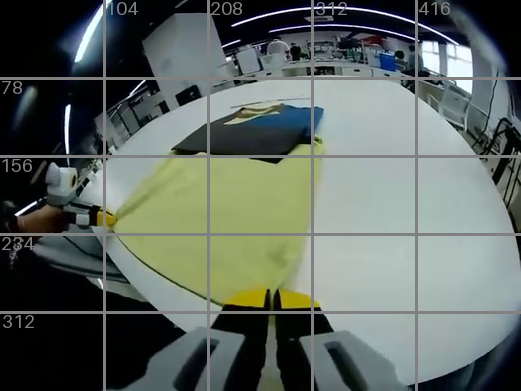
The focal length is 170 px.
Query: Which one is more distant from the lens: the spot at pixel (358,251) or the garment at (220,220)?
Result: The garment at (220,220)
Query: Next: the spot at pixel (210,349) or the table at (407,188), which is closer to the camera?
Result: The spot at pixel (210,349)
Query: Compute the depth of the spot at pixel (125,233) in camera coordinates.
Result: 20.1 cm
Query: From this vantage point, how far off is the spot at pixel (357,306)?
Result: 9.7 cm
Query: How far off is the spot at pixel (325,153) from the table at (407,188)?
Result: 11.9 cm
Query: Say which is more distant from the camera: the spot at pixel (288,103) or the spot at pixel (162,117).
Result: The spot at pixel (162,117)
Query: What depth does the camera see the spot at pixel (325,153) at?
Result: 22.0 cm
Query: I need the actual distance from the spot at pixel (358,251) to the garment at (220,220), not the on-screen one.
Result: 13.6 cm
